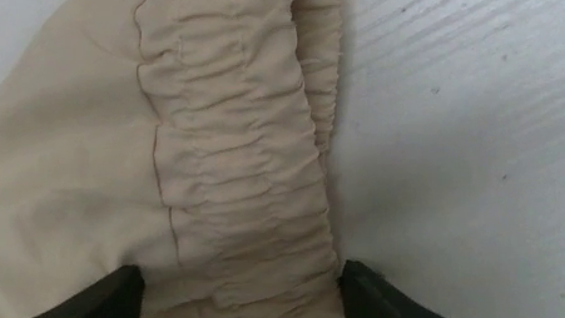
**how far forward along the tool axis is the gathered elastic waistband seen at <244, 144> relative to the finger tips
Give it in cm. Reply in plain English.**
The approach depth from the fingertips to the gathered elastic waistband seen at <244, 144> is about 1.9cm.

**Check whether the end effector's approach axis comes within 1.6cm of the gathered elastic waistband seen at <244, 144>.**
no

